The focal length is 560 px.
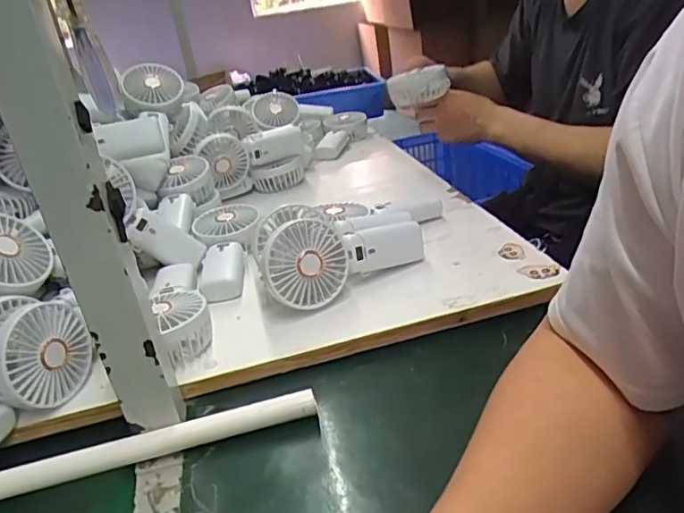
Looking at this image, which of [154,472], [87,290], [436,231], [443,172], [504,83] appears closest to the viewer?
[87,290]

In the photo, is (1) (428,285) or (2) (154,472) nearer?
(2) (154,472)

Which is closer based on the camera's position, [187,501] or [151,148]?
[187,501]

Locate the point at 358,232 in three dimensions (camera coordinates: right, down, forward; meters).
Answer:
(0.018, -0.025, 0.589)

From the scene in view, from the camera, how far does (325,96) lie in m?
1.245

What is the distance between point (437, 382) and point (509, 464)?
0.571 feet

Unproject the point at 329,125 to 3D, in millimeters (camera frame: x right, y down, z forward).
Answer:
(-25, -266, 1137)

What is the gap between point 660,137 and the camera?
10.18 inches

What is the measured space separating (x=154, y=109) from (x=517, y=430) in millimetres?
672

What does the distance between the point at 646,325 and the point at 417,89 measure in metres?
0.603

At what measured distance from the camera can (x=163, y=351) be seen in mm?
487

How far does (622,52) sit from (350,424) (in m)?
0.645

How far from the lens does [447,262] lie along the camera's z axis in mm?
615

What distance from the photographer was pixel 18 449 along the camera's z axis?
1.520 feet

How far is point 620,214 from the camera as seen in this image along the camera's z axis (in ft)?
0.947

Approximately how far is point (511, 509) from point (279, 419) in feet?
0.691

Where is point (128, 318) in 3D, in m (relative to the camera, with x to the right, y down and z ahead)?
(-0.152, 0.044, 0.398)

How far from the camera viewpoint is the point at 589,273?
33.2 centimetres

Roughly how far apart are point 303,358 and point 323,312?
6.9 centimetres

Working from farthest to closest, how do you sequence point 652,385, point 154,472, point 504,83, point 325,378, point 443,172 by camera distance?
point 443,172
point 504,83
point 325,378
point 154,472
point 652,385

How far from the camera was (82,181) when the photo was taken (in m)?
0.347

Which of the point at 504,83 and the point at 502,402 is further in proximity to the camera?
the point at 504,83

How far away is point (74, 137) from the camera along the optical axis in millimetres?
334
